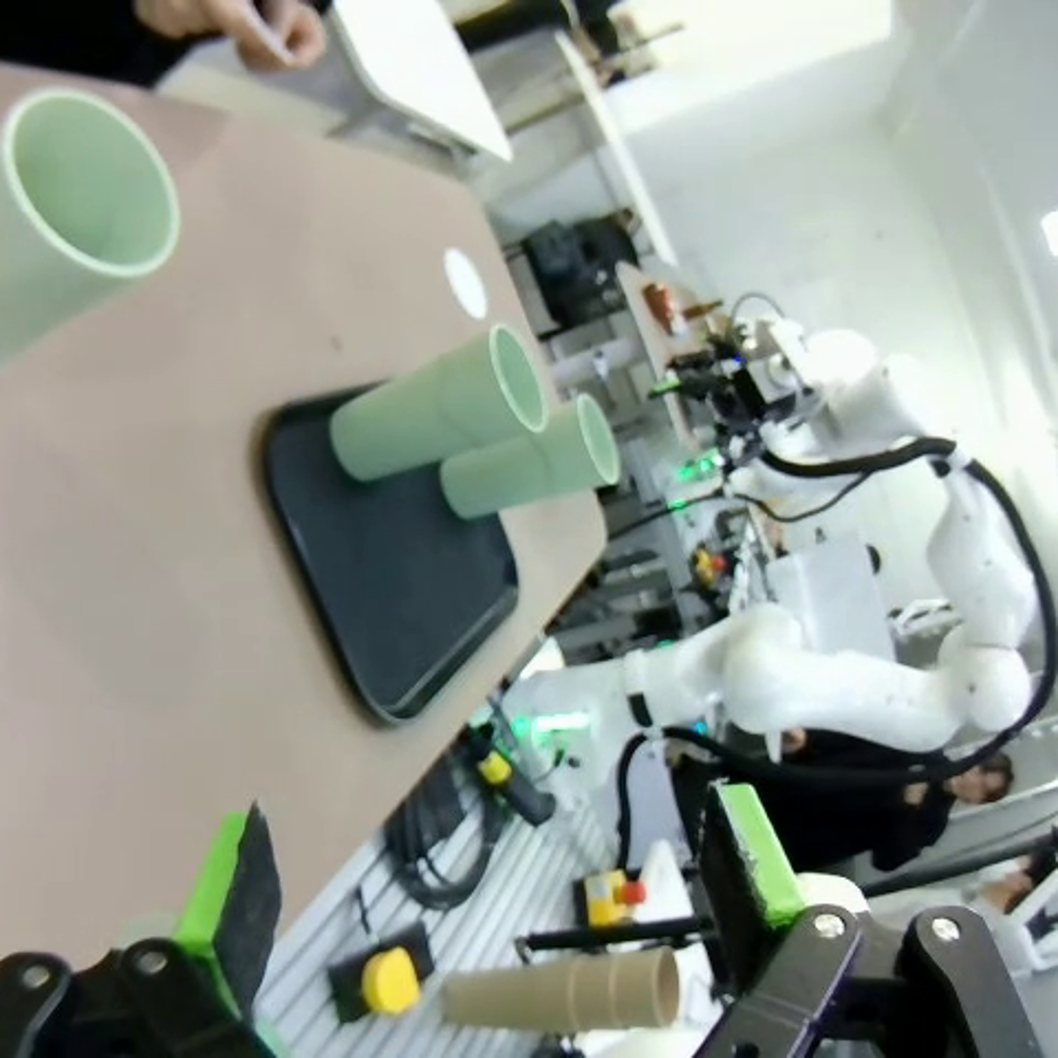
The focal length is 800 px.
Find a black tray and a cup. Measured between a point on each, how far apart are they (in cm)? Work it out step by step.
Black tray: pixel (411, 583), depth ≈ 69.2 cm
Cup: pixel (472, 397), depth ≈ 56.5 cm
Gap in the image plane ≈ 14.6 cm
Depth gap = 69.2 - 56.5 = 12.7 cm
Distance = √(gap in the image plane² + depth gap²) = √(14.6² + 12.7²) = 19.4 cm
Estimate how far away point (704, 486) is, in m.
2.48
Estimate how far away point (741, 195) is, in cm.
436.5
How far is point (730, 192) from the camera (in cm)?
438.7
